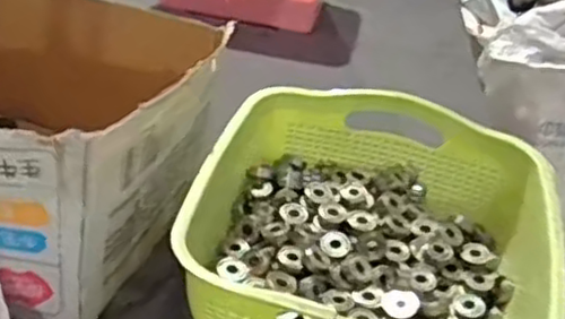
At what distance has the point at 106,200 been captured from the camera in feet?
1.585

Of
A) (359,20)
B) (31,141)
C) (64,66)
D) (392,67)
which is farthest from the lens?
(359,20)

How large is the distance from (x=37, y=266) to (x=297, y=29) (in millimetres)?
663

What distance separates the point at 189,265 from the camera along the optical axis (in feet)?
1.507

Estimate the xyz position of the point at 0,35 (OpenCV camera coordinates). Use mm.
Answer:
(-262, -115, 684)

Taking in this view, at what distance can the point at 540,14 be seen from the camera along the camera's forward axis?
4.469 feet

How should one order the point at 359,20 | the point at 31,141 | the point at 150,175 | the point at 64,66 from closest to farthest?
the point at 31,141 → the point at 150,175 → the point at 64,66 → the point at 359,20

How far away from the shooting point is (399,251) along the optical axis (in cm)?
59.2

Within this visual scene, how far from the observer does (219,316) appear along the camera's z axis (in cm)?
48.3

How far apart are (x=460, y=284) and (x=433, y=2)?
74.5cm

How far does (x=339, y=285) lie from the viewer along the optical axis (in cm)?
56.1

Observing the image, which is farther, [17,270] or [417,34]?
[417,34]

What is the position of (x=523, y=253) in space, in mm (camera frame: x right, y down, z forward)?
(177, 69, 592)

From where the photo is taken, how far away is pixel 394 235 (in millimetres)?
601

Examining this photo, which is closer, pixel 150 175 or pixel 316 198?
pixel 150 175

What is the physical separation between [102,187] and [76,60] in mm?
251

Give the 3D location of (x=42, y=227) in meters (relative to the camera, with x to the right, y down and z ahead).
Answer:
(-0.151, 0.043, 0.473)

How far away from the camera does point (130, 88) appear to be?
68.8 centimetres

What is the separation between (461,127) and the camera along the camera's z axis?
635 millimetres

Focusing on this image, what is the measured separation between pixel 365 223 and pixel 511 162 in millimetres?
128

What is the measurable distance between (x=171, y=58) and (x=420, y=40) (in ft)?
1.752

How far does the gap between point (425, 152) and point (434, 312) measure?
152 mm

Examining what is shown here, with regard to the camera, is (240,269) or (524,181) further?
(524,181)
